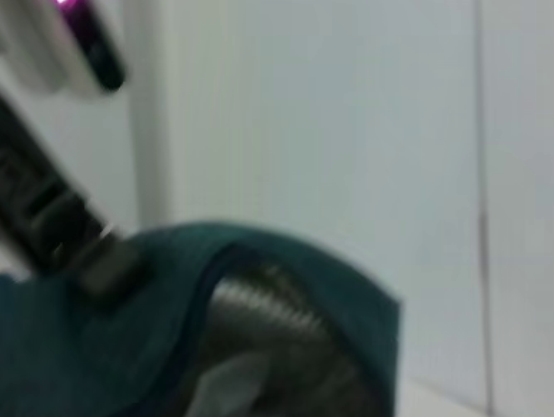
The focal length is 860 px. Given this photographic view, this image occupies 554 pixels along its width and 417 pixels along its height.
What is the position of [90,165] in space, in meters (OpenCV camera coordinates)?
(-0.279, -0.065, 1.299)

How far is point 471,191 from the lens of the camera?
59.4 centimetres

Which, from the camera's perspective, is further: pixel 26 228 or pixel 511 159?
pixel 511 159

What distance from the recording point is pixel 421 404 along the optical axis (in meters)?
0.680

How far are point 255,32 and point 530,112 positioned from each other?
0.354 m

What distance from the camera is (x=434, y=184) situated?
0.624m

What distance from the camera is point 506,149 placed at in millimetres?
557

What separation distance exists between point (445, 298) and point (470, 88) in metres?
0.159

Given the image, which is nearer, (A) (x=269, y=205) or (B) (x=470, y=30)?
(B) (x=470, y=30)

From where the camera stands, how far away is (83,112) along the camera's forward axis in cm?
128.2

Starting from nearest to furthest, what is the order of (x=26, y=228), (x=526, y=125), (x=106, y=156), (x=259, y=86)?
(x=26, y=228) < (x=526, y=125) < (x=259, y=86) < (x=106, y=156)

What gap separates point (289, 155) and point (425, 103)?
214 millimetres

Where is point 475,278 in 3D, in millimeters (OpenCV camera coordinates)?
(139, 49, 608)

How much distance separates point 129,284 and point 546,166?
34.4 cm

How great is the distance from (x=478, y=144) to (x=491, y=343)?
14.4cm

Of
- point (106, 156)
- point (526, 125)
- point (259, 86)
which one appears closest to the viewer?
point (526, 125)

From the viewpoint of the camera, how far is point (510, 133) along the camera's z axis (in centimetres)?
55.0

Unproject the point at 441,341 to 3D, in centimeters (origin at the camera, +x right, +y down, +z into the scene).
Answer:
(12.5, 10.1, 66.3)

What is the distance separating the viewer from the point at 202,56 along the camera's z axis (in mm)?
937

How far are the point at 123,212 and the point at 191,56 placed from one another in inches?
16.23

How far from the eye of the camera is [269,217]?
867 mm

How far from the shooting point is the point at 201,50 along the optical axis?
3.077ft
